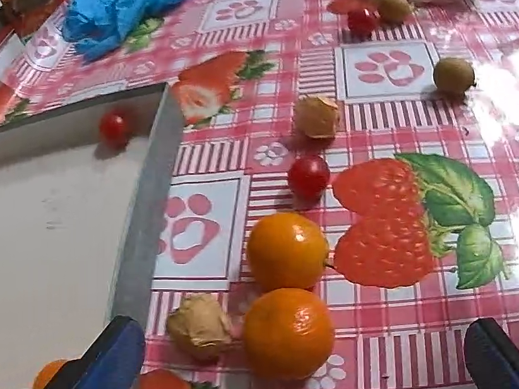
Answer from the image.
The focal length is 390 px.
For the orange at <286, 329>, the width is 3.4 centimeters.
The distance of the orange at <286, 329> from the small brown-yellow fruit at <451, 73> is about 18.1 centimeters.
The distance from the camera to the orange at <286, 329> is 13.7 centimeters.
Measured from the camera, the small brown-yellow fruit at <451, 73> is 21.9 centimeters away.
